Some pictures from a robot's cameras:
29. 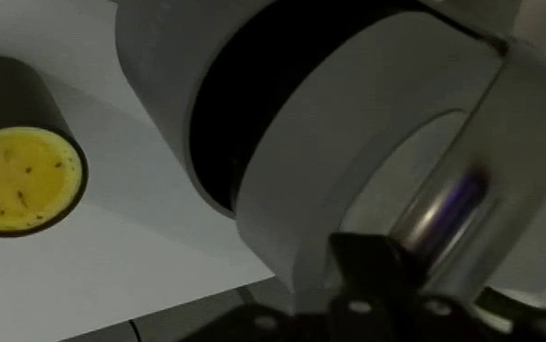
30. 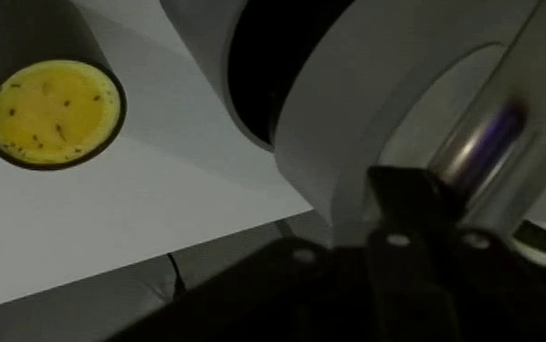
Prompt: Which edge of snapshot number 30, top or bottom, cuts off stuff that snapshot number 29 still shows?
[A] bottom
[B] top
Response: B

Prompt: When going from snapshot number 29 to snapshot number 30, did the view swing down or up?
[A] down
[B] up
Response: A

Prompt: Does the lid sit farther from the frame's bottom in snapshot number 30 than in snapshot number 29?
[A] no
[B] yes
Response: B

